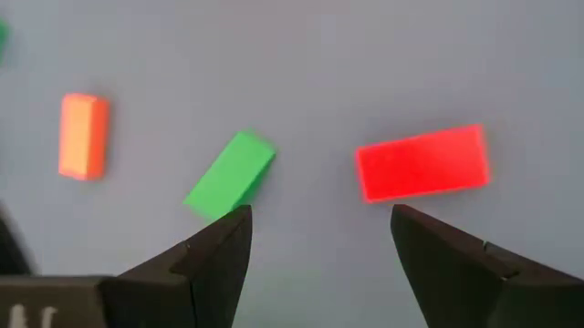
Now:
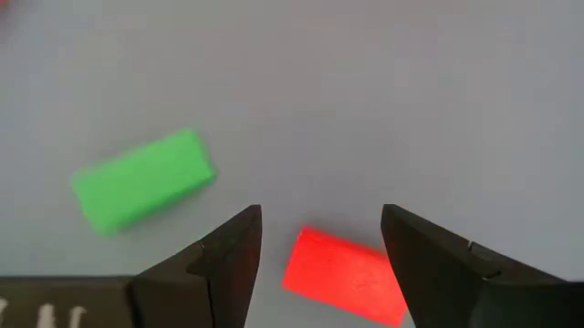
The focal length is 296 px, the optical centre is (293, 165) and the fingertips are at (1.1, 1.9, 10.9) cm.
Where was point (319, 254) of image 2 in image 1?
[387, 162]
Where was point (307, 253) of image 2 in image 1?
[375, 167]
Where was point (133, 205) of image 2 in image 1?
[231, 198]
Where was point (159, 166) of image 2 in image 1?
[233, 164]
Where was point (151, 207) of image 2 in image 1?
[244, 192]
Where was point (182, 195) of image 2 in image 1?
[259, 178]
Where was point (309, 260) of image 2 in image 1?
[380, 170]
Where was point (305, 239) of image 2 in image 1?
[367, 158]
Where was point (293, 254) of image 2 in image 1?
[361, 173]
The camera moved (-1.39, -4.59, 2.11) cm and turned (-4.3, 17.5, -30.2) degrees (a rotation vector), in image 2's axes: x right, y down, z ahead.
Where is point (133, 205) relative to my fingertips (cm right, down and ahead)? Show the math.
In image 1: (231, 198)
Lens distortion: small
Without the rotation = (231, 198) rotated by (4.3, -17.5, 30.2) degrees = (128, 114)
Parallax in y = 114 - 205 = -91 px
Pixels from centre = 114 - 165 = -51 px
Depth = (focal length * move down - pixels from centre * move ahead) / parallax = (296 * (-4.59) - (-51) * 2.11) / (-91) = (-1358.64 - (-107.61)) / (-91) = -1251.03 / (-91) = 13.7 cm
Right of the camera = (x - centre x) * depth / focal length = (133 - 293) * 13.7 / 296 = -7.4 cm
Down from the camera = (y - centre y) * depth / focal length = (205 - 165) * 13.7 / 296 = 1.9 cm
Offset = (right, down, depth) - fingertips = (-7.4, 1.9, 13.7) - (1.1, 1.9, 10.9) = (-8.5, 0.0, 2.8) cm
Between the fingers? no
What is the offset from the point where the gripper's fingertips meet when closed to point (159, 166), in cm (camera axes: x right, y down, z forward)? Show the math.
In image 1: (233, 164)
Lens distortion: small
Without the rotation = (233, 164) rotated by (4.3, -17.5, 30.2) degrees = (149, 82)
Parallax in y = 82 - 166 = -84 px
Pixels from centre = 82 - 165 = -83 px
Depth = (focal length * move down - pixels from centre * move ahead) / parallax = (296 * (-4.59) - (-83) * 2.11) / (-84) = (-1358.64 - (-175.13)) / (-84) = -1183.51 / (-84) = 14.1 cm
Right of the camera = (x - centre x) * depth / focal length = (159 - 293) * 14.1 / 296 = -6.4 cm
Down from the camera = (y - centre y) * depth / focal length = (166 - 165) * 14.1 / 296 = 0.0 cm
Offset = (right, down, depth) - fingertips = (-6.4, 0.0, 14.1) - (1.1, 1.9, 10.9) = (-7.5, -1.9, 3.2) cm
Between the fingers? no
